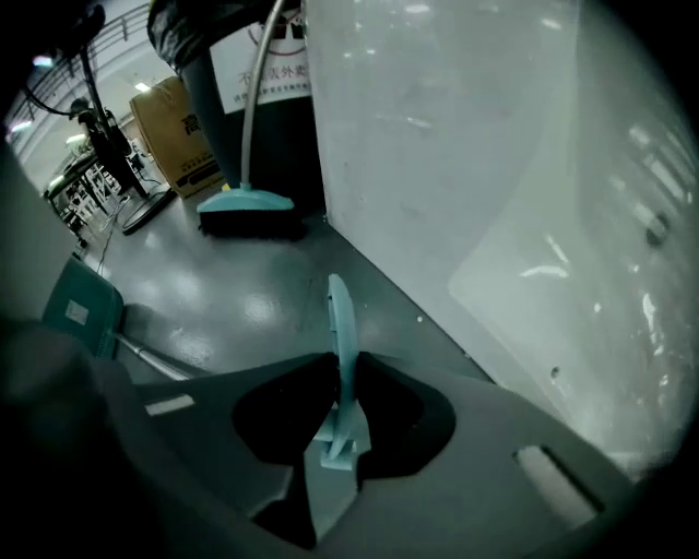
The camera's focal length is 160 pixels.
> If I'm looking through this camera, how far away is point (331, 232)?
About 37.2 cm from the camera.
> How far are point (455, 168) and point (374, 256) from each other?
It comes to 20.4 cm.
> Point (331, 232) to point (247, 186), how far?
The distance is about 20.3 cm.
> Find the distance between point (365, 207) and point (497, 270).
I'd say 19.3 cm.
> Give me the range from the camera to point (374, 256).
30.3 cm.
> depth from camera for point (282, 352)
Its depth is about 24.0 cm.
